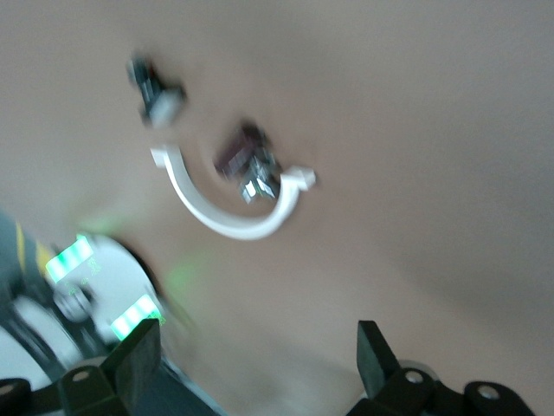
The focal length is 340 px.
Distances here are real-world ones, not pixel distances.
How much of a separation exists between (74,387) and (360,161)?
270mm

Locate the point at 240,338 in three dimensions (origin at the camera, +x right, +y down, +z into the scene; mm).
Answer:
(-66, 210, 557)

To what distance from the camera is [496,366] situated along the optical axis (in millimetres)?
359

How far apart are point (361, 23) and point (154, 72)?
0.224 metres

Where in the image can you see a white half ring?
[232,227]

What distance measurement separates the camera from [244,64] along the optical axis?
1.027 feet

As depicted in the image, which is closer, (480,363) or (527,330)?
(527,330)

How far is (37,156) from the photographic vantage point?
0.542 meters

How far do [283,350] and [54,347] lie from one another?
322 millimetres

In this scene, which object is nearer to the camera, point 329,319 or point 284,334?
point 329,319

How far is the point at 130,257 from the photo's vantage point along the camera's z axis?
0.560 metres

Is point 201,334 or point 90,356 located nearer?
point 90,356

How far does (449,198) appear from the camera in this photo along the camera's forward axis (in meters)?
0.292

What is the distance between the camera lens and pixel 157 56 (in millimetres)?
350

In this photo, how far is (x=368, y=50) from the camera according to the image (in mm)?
263

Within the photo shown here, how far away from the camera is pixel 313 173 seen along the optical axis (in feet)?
1.106

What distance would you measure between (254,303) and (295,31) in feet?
1.177

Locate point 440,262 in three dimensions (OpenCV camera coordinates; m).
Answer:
(0.157, 0.049, 0.327)
